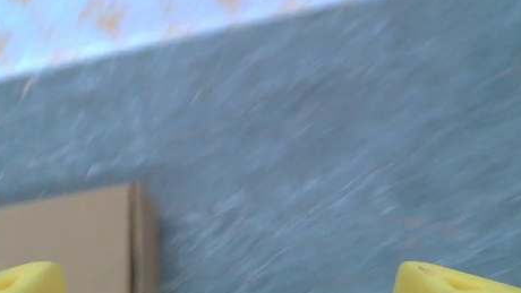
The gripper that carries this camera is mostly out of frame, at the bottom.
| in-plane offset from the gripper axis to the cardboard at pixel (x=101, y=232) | Left by 4 inches, down by 6 inches. |
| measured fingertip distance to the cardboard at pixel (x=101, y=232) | 10 inches. |
